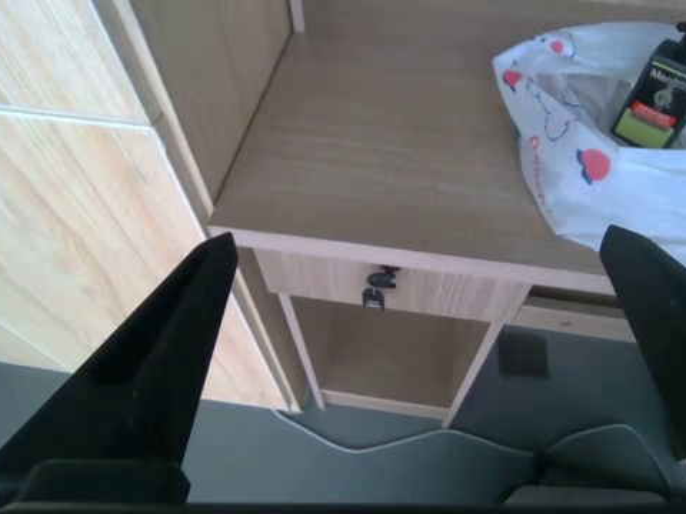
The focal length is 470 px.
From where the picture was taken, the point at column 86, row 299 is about 64.5 centimetres away.
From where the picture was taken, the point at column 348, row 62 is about 57.8 centimetres away.
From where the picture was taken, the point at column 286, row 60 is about 58.1 centimetres away.
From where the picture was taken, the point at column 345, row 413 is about 102.0 centimetres away.
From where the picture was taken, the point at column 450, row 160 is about 48.0 centimetres away.
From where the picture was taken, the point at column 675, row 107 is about 43.0 centimetres away.
